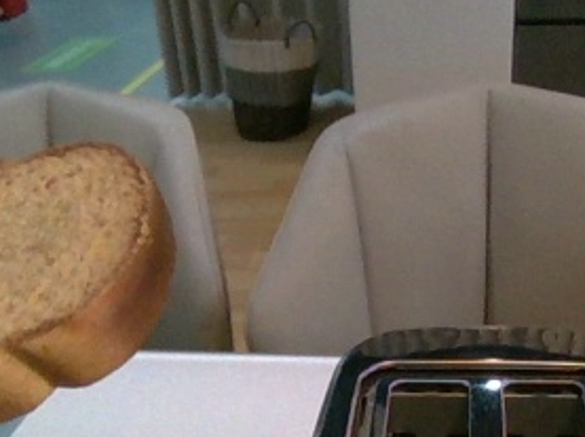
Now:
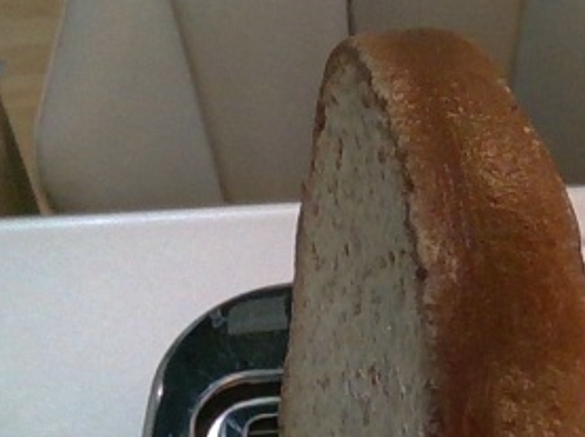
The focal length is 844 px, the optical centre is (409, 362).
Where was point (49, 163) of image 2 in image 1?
[256, 320]
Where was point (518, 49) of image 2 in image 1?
out of view
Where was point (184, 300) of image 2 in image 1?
hidden
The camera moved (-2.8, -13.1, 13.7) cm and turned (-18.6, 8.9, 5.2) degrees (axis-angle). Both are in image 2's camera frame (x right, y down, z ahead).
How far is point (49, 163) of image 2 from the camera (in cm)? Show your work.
Match in image 1: (256, 320)
Lens distortion: small
With the camera's turn undone = (256, 320) rotated by (18.6, -8.9, -5.2) degrees = (81, 45)
Shift in y = 45 - 163 = -118 px
Pixels from centre = 45 - 362 = -317 px
Depth = (focal length · move down - pixels from centre · move ahead) / shift = (844 · (-13.1) - (-317) · 13.7) / (-118) = (-11056.4 - (-4342.9)) / (-118) = -6713.5 / (-118) = 56.9 cm
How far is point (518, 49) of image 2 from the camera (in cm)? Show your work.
Match in image 1: out of view, so can't triangulate
Estimated depth ≈ 68.0 cm
